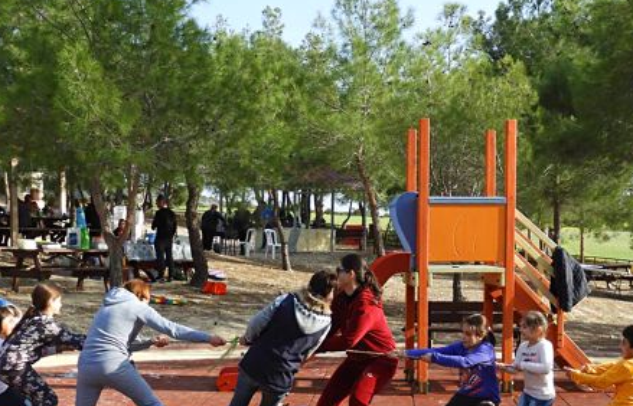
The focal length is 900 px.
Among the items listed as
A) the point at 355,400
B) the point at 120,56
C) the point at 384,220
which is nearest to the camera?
the point at 355,400

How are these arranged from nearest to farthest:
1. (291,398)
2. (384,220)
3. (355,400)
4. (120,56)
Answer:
1. (355,400)
2. (291,398)
3. (120,56)
4. (384,220)

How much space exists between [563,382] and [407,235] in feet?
8.04

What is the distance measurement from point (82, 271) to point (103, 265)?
1.27 m

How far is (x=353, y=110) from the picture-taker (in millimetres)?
19440

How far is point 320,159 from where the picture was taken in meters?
23.7

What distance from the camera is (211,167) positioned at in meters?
16.5

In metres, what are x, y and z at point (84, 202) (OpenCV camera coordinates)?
(-8.71, -0.03, 34.11)

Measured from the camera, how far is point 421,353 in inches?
245

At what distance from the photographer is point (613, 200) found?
27.8 metres

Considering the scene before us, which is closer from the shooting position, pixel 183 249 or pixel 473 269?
pixel 473 269

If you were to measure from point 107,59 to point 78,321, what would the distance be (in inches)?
174

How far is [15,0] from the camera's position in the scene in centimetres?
1575

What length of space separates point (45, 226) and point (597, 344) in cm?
1703

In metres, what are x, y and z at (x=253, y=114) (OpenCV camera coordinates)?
(-1.11, -1.56, 15.80)

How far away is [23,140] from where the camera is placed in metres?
16.4

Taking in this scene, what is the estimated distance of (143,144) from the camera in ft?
51.3

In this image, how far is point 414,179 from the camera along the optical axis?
10.8 metres

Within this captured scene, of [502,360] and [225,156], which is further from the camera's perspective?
[225,156]

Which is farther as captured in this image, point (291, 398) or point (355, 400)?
point (291, 398)

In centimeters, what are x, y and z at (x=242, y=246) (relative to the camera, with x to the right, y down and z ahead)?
(-249, 149, 3059)

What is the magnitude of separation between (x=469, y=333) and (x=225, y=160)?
10715 mm

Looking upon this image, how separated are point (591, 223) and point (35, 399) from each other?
2608 cm
